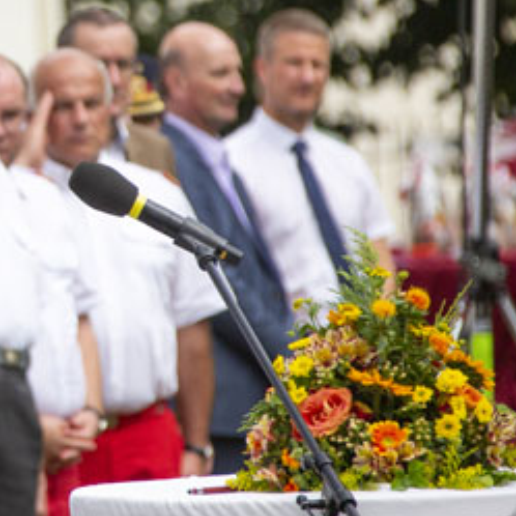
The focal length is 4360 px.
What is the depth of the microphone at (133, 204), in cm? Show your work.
Edges: (72, 173), (242, 259)
Actual size across the view ~ 41.0 cm
Apparent size = sqrt((242 - 72)**2 + (259 - 173)**2) = 191 px
Depth = focal length * actual size / apparent size = 4360 * 41.0 / 191 = 935.9 cm
